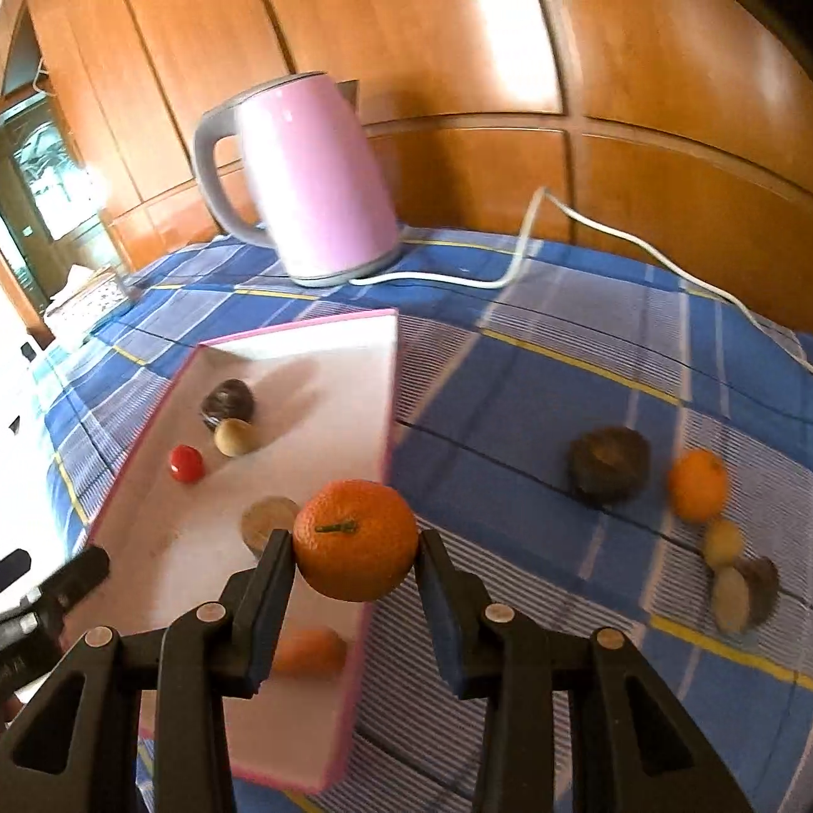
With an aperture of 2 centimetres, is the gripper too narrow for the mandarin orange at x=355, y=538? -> Yes
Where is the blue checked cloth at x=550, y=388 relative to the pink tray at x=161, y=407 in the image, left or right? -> Right
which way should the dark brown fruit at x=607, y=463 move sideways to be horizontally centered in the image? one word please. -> Left
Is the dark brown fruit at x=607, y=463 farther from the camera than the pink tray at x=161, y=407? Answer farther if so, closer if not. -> Closer
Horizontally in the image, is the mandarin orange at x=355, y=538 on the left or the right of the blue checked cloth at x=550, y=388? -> Left
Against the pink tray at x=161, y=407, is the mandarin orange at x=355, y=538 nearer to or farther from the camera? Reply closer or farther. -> Closer
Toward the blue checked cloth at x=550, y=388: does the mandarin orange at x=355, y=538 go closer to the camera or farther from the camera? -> Farther
